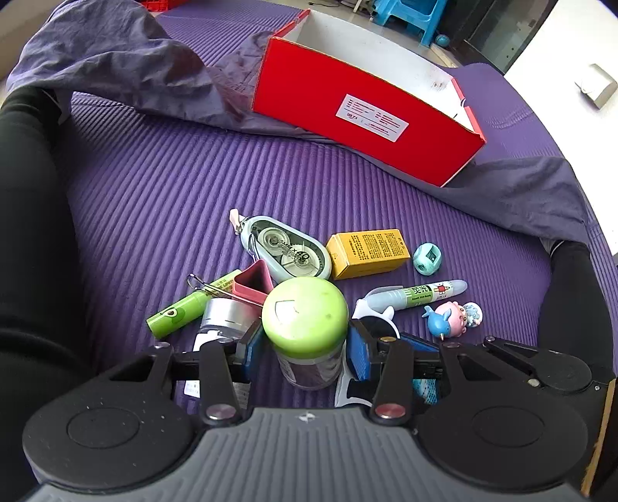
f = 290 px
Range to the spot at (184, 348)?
184 millimeters.
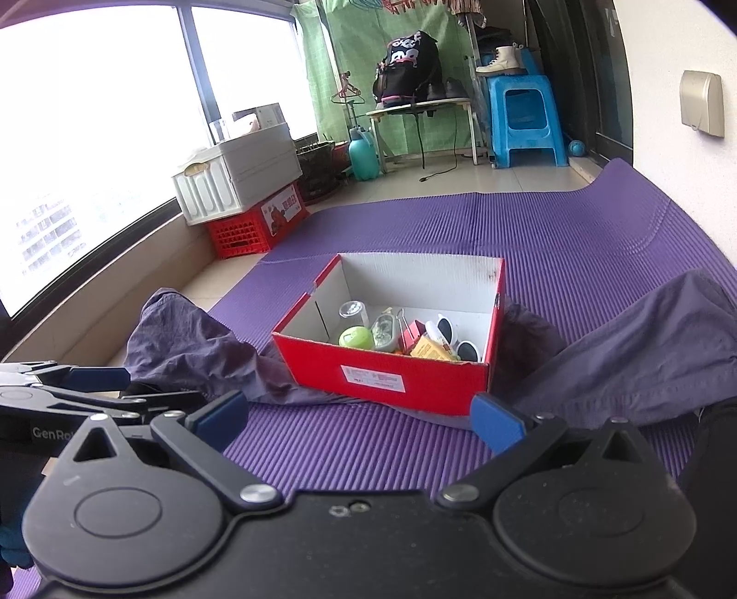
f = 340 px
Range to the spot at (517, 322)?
489 millimeters.
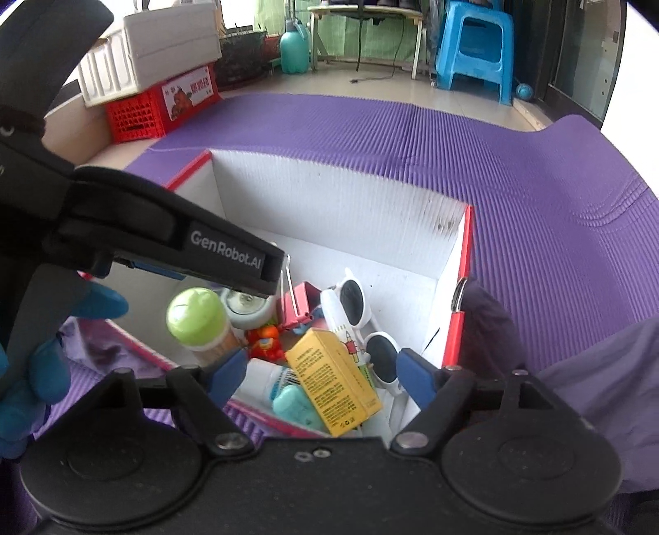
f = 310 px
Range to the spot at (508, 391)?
73 millimeters.
